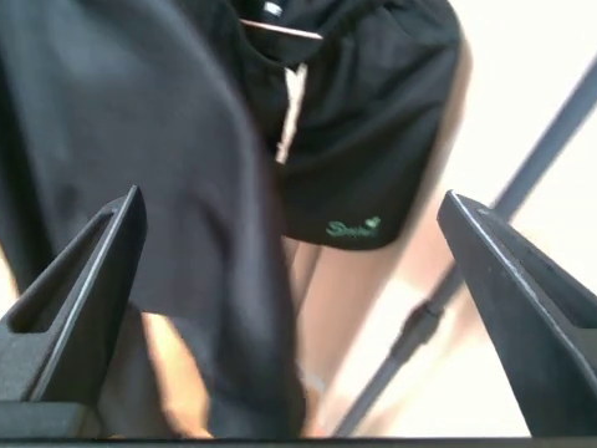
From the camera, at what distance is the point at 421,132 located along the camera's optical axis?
0.556m

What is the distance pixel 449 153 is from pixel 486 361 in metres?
0.334

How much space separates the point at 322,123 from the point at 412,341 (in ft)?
1.029

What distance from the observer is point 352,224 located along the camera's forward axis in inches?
26.89

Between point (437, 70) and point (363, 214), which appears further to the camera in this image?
point (363, 214)

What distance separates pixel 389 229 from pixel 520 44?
0.320 metres

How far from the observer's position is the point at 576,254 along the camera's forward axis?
0.481 meters

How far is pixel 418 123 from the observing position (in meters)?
0.547

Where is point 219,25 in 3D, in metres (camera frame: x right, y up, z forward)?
(-0.103, 0.258, 0.510)

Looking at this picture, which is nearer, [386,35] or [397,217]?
[386,35]

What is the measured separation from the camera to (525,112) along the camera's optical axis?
19.10 inches

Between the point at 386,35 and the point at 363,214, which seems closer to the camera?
the point at 386,35

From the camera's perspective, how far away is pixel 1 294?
3.500 feet

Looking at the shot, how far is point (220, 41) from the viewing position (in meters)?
0.510

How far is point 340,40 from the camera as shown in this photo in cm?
49.5

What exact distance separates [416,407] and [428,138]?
22.63 inches

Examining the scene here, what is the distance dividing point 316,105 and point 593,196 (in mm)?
334

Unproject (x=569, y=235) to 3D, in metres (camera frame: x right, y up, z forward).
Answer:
(0.307, -0.013, 0.484)

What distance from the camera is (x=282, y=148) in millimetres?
593

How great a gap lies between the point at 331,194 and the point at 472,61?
262 mm

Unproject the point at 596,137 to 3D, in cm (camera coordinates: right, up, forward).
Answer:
(30.3, 8.8, 43.5)
